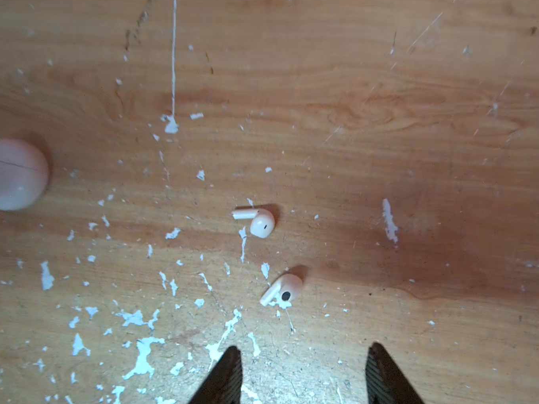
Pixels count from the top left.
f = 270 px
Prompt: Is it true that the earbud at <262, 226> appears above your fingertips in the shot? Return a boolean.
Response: True

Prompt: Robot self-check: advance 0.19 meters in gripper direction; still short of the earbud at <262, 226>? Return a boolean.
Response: False

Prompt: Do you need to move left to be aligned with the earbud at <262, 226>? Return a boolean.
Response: True

